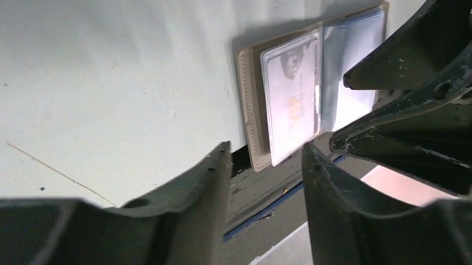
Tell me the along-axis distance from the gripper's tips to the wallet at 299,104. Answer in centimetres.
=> 7.2
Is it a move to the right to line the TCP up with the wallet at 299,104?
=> yep
